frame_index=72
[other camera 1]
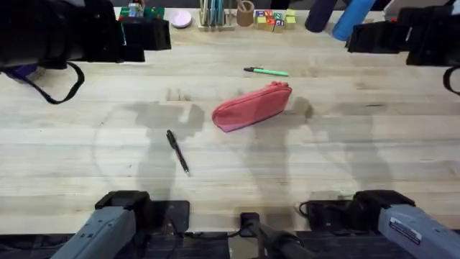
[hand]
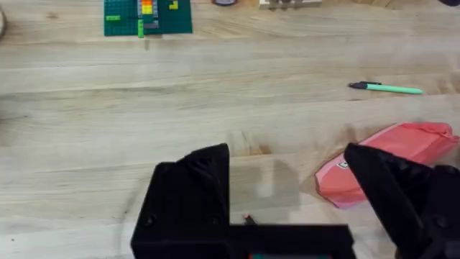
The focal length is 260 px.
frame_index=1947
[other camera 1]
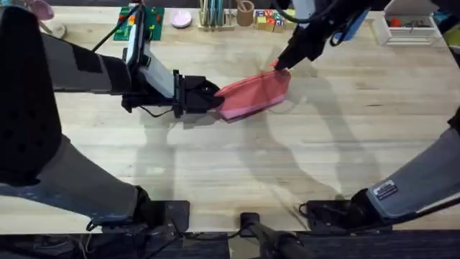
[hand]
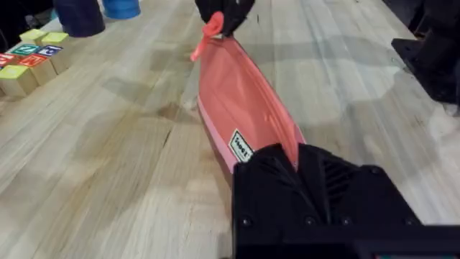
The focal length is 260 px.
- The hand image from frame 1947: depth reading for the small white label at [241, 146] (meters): 0.224
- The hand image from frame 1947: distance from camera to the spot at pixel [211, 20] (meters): 0.283
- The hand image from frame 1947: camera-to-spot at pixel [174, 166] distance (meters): 0.288
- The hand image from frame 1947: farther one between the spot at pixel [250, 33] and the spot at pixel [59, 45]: spot at pixel [250, 33]
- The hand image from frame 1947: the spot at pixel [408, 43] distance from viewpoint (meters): 0.523
